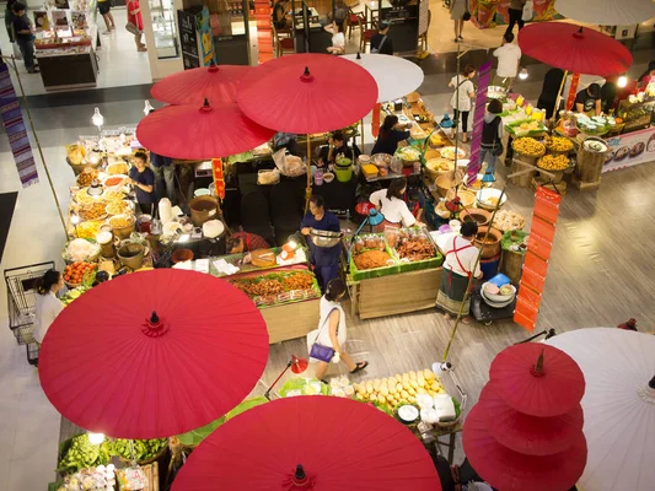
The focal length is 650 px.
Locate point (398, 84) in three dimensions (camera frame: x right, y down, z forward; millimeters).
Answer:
(879, -1991, 7945)

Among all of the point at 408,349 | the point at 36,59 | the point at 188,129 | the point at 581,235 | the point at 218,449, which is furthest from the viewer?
the point at 36,59

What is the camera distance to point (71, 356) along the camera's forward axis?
12.5ft

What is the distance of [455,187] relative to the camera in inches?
343

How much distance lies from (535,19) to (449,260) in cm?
1105

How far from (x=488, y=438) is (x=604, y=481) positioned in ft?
2.51

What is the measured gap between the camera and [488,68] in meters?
6.34

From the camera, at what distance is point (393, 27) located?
575 inches

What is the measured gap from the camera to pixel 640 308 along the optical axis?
26.5ft

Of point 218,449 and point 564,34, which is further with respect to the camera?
point 564,34

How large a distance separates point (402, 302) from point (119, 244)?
3592 millimetres

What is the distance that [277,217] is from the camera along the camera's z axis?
8.89 m

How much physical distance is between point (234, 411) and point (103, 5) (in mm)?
12702

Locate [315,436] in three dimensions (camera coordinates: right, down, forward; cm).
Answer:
(-7, 103, 348)

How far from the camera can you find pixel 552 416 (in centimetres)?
388

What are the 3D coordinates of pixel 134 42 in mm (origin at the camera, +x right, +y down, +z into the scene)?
(-4599, -4850, 15502)

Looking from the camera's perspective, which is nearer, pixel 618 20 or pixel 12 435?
pixel 12 435

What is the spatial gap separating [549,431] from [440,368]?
240 centimetres

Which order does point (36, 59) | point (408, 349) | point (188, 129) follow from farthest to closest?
point (36, 59)
point (408, 349)
point (188, 129)

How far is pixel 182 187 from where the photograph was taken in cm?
965

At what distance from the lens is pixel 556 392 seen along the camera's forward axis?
3.86 m

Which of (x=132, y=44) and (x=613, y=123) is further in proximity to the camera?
(x=132, y=44)

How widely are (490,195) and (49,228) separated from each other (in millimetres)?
6389
